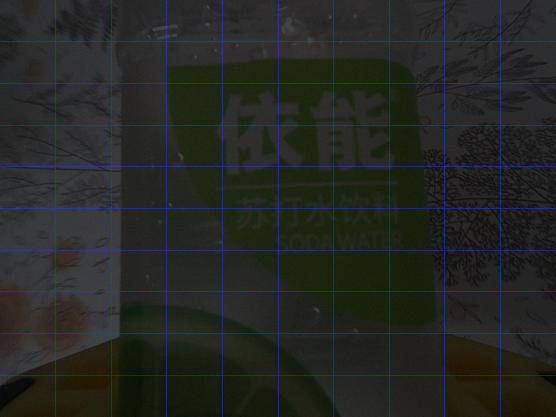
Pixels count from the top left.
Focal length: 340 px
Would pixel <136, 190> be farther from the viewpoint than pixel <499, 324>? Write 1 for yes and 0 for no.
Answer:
0
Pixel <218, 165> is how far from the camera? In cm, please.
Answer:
About 5.2 cm.
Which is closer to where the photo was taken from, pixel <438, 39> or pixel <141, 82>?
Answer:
Pixel <141, 82>.
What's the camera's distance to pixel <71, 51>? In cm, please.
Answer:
22.8 cm.
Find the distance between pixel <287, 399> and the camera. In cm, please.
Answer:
Roughly 4.7 cm.
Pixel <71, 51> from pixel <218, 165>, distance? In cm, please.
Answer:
Around 24.2 cm, point to point.
